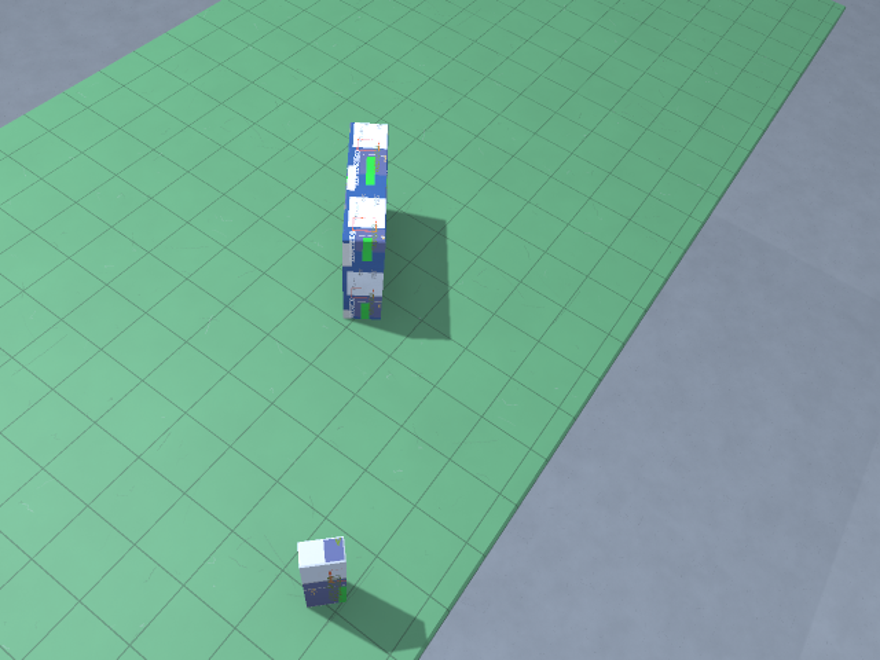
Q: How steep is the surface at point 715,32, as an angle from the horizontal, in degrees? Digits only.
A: 0
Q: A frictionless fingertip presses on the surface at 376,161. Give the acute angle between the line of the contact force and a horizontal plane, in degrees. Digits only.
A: 90
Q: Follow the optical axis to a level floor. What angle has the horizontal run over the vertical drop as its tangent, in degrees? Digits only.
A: 34
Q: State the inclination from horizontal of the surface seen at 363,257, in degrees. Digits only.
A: 90
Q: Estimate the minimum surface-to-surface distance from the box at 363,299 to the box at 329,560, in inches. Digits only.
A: 7.8
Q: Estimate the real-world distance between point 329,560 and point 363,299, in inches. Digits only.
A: 8.7
